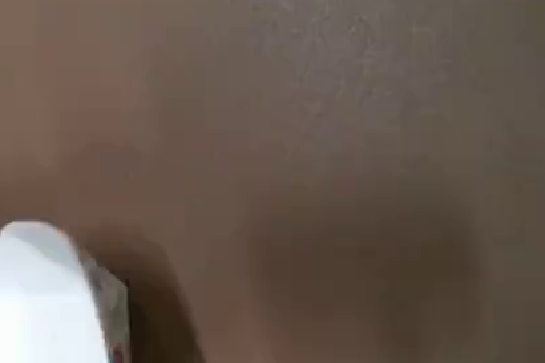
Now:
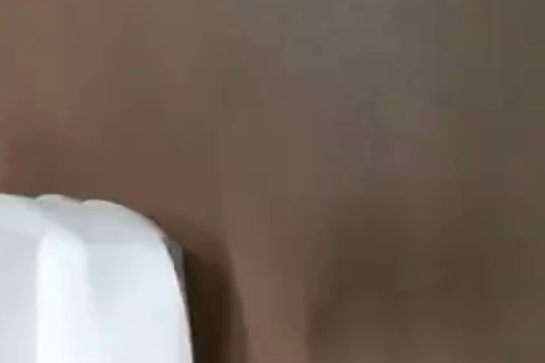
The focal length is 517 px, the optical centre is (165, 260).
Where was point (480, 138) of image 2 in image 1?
[445, 139]
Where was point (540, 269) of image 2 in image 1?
[525, 288]
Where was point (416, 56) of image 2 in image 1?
[364, 48]
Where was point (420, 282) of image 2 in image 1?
[389, 309]
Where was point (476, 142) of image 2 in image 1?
[440, 144]
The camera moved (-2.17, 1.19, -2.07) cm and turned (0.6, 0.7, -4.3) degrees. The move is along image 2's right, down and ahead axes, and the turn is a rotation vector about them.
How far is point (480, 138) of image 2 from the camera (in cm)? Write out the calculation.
Same point in image 1: (445, 139)
Lens distortion: small
Without the rotation = (445, 139) rotated by (-0.6, -0.7, 4.3) degrees = (444, 166)
Disparity in x = 444 − 480 = -36 px
Pixels from centre = 444 − 165 = 279 px
Depth = (focal length × move right − pixels from centre × move ahead) ÷ disparity = (517 × (-2.17) − 279 × (-2.07)) ÷ (-36) = (-1121.89 − (-577.53)) ÷ (-36) = -544.36 ÷ (-36) = 15.1 cm
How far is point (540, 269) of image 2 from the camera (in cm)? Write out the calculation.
Same point in image 1: (525, 288)
Lens distortion: small
Without the rotation = (525, 288) rotated by (-0.6, -0.7, 4.3) degrees = (513, 320)
Disparity in y = 320 − 269 = 51 px
Pixels from centre = 320 − 260 = 60 px
Depth = (focal length × move down − pixels from centre × move ahead) ÷ disparity = (517 × 1.19 − 60 × (-2.07)) ÷ 51 = (615.23 − (-124.2)) ÷ 51 = 739.43 ÷ 51 = 14.5 cm
